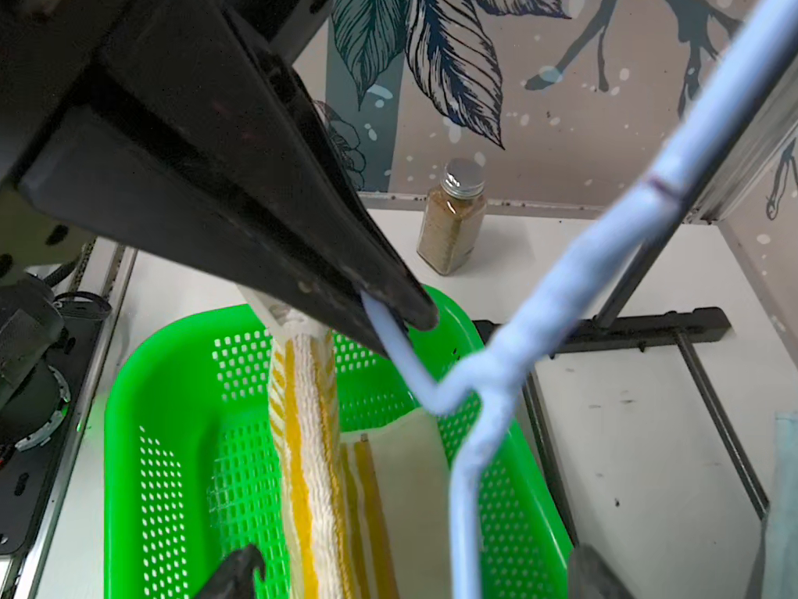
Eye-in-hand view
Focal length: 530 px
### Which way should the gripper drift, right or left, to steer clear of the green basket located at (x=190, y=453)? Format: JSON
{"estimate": "right"}

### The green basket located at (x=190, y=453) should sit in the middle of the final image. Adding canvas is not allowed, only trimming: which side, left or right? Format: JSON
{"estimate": "right"}

